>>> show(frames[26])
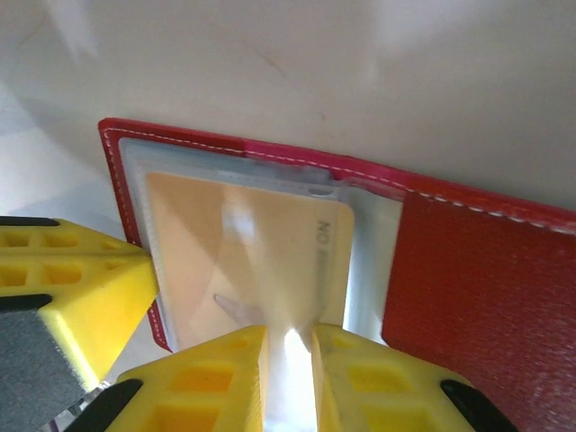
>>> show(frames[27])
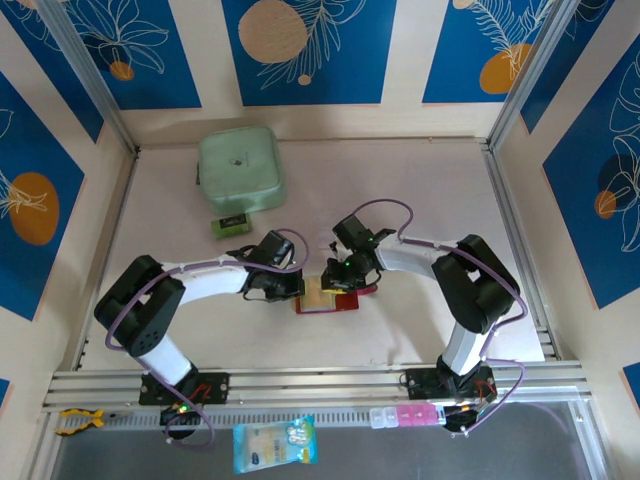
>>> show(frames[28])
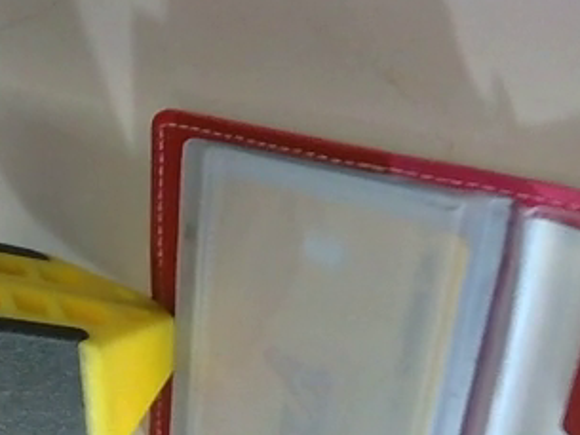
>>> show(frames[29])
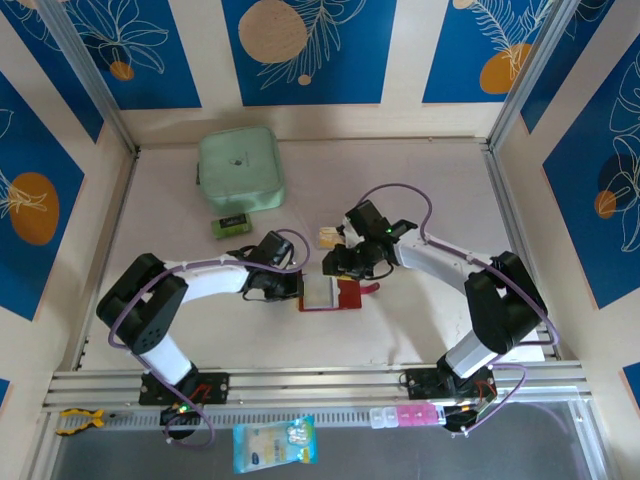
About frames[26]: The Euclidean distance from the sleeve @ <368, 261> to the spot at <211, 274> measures 1.9 inches.
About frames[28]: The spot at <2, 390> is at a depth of 5.6 inches.
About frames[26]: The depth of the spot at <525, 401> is 2.8 inches.
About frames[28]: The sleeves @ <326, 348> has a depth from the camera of 6.1 inches.
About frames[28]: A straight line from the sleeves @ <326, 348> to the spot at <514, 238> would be 1.7 inches long.
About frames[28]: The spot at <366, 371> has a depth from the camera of 5.9 inches.
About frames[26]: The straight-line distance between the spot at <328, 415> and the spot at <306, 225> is 1.5 inches.
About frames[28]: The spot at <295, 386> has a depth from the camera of 6.3 inches.
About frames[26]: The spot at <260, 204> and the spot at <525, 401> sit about 2.8 inches from each other.
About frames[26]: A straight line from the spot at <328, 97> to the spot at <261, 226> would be 1.3 inches long.
